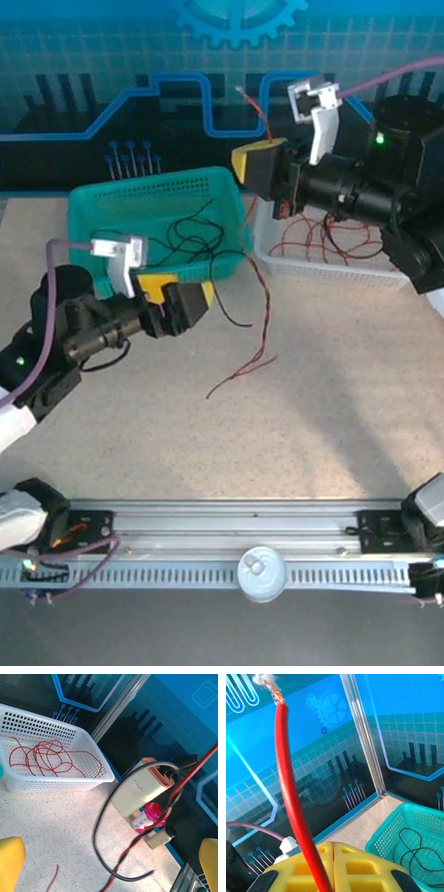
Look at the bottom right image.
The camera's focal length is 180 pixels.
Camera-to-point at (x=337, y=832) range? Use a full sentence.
The distance between the lens and the point at (x=337, y=832) is 82.7 centimetres.

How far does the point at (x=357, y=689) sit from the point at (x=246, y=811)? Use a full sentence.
The direct distance between the point at (x=246, y=811) and the point at (x=357, y=689) works out to 64.9 centimetres.

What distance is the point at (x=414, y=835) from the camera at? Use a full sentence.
Seen from the camera, the point at (x=414, y=835) lies at a depth of 66.6 centimetres.

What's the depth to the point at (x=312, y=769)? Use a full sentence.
Seen from the camera, the point at (x=312, y=769) lies at a depth of 75.4 centimetres.

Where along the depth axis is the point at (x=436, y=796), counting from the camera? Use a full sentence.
The point at (x=436, y=796) appears at a camera distance of 69.4 centimetres.

